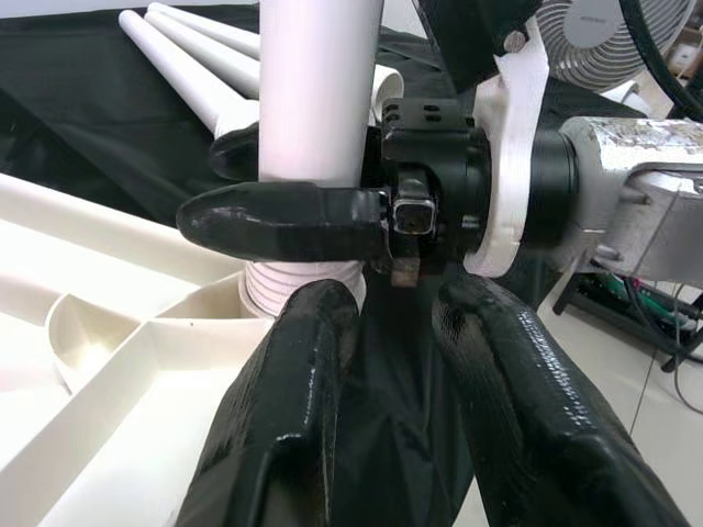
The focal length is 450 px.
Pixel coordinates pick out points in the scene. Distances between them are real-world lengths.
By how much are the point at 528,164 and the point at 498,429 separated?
7.9 cm

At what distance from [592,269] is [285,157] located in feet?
0.327

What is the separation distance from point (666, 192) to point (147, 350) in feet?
0.512

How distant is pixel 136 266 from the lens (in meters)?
0.183

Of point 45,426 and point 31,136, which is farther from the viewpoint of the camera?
point 31,136

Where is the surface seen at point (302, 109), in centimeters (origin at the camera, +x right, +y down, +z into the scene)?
(-1.5, -4.0, 11.6)

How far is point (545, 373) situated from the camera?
0.061 meters

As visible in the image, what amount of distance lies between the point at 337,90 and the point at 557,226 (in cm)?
7.5

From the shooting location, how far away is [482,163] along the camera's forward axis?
125 mm

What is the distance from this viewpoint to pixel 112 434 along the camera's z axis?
0.129 meters

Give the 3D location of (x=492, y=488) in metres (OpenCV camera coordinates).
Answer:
(0.020, 0.034, 0.068)

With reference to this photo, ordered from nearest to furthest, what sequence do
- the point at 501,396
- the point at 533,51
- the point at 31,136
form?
the point at 501,396 → the point at 533,51 → the point at 31,136

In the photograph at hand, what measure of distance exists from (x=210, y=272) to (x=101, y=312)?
1.65 inches

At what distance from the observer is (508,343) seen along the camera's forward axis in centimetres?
6.7

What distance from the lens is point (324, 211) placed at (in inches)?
4.60

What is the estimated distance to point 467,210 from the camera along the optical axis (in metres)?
0.126

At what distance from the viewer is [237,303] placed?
160 mm

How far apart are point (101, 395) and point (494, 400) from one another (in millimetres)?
112

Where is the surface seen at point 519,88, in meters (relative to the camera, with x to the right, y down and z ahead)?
(0.040, -0.044, 0.113)

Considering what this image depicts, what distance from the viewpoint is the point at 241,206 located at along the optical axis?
0.379 feet

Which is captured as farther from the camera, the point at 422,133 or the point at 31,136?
the point at 31,136

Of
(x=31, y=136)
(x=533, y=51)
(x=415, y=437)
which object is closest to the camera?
(x=533, y=51)

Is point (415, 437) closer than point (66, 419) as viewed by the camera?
No
